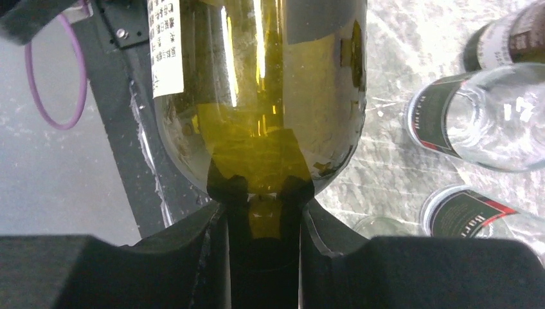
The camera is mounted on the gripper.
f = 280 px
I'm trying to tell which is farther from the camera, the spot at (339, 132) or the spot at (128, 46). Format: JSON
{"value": "spot at (128, 46)"}
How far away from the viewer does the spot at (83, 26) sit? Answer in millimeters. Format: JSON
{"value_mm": 374}
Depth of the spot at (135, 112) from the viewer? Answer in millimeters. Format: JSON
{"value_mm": 386}
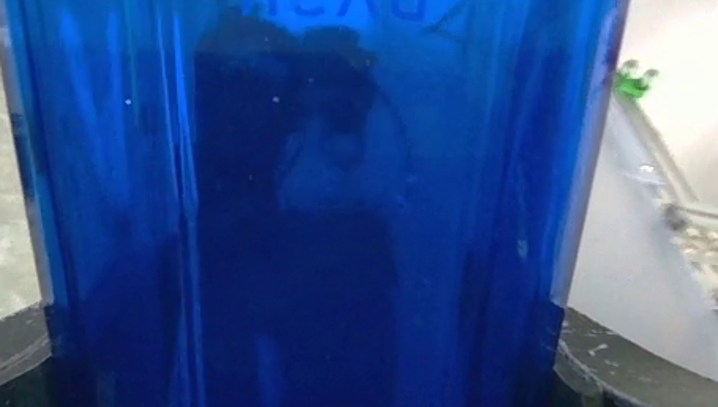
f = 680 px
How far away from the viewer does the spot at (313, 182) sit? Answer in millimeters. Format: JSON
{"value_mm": 79}
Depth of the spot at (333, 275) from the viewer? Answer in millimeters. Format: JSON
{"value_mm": 81}
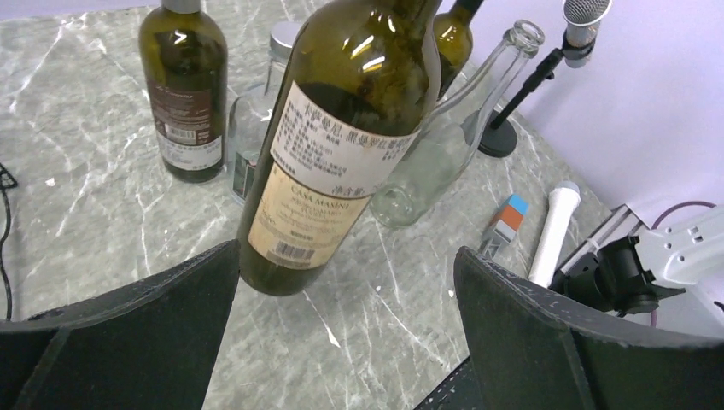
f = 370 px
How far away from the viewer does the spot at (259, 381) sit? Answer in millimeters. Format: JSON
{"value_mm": 381}
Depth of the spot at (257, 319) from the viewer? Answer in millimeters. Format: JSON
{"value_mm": 409}
